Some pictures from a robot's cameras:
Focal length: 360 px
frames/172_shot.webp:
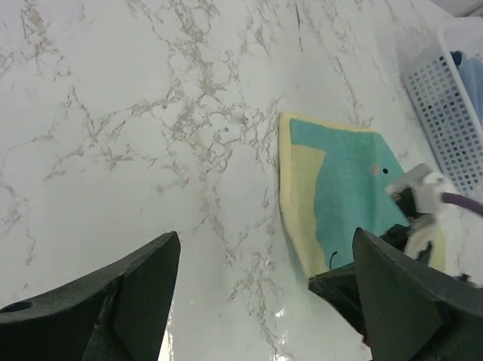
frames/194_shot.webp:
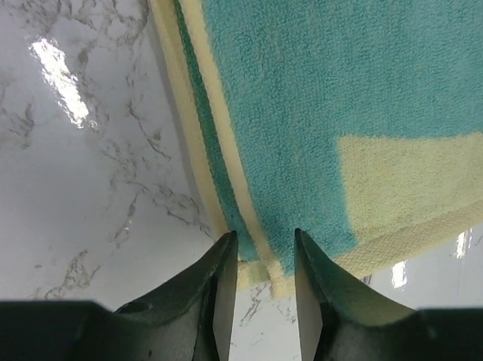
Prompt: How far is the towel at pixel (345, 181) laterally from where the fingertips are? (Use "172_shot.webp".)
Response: Just about 0.110 m right.

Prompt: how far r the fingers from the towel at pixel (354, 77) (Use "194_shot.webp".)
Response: 0.074 m, roughly.

